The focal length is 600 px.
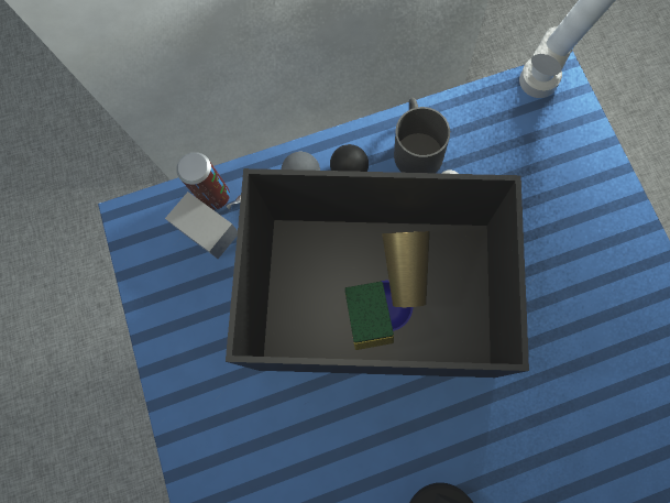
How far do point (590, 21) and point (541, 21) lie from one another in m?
1.11

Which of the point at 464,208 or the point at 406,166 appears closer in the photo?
the point at 464,208

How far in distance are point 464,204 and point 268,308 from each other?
0.36 metres

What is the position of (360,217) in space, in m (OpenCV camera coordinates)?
(0.043, -0.057, 0.996)

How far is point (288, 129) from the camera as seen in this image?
5.604ft

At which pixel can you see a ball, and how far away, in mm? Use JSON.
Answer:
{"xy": [349, 159], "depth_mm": 986}

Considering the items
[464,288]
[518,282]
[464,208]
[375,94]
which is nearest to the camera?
[518,282]

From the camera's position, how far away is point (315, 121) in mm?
1714

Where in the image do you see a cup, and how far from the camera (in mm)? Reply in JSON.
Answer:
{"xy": [407, 266], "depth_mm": 902}

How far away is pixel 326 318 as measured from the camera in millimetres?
988

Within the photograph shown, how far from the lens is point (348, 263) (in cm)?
100.8

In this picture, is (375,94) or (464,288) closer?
(464,288)

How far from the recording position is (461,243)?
1003 mm

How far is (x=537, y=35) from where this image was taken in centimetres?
183.7

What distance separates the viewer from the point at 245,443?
37.51 inches

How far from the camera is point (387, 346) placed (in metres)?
0.97

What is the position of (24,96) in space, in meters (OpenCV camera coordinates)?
(-0.958, -0.481, 1.895)

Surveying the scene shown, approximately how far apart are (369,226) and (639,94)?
4.032 ft

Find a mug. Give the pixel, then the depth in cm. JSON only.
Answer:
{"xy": [420, 140], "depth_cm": 105.3}

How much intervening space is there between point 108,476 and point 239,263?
1088mm
